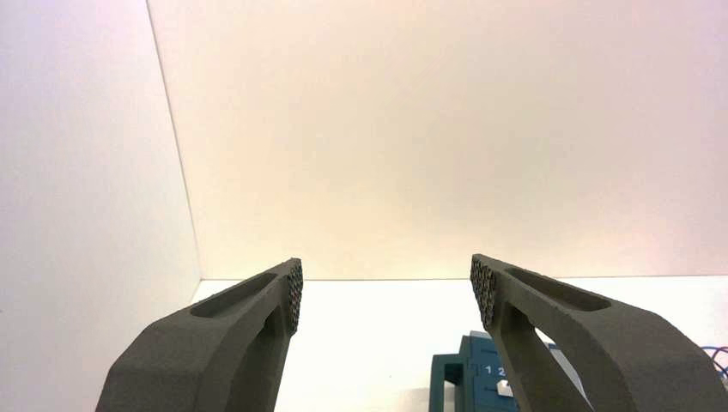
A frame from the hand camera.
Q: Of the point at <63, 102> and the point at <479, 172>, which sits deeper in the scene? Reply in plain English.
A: It's the point at <479, 172>.
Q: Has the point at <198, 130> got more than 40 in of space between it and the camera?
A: No
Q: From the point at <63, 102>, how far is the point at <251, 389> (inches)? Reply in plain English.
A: Best guess: 15.4 in.
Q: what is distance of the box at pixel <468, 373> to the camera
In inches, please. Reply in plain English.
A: Approximately 17.1 in.
